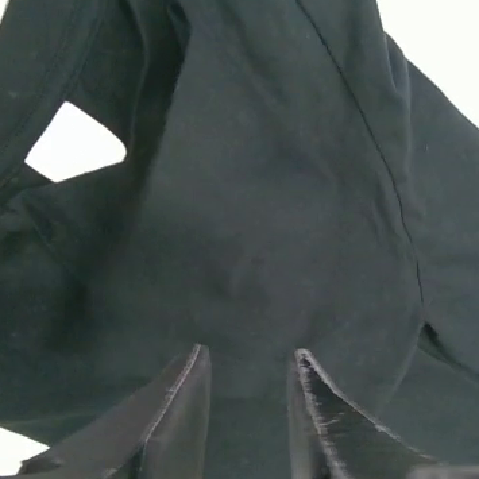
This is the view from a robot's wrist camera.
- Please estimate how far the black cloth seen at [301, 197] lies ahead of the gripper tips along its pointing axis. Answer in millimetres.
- 123 millimetres
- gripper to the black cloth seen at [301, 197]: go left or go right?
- right
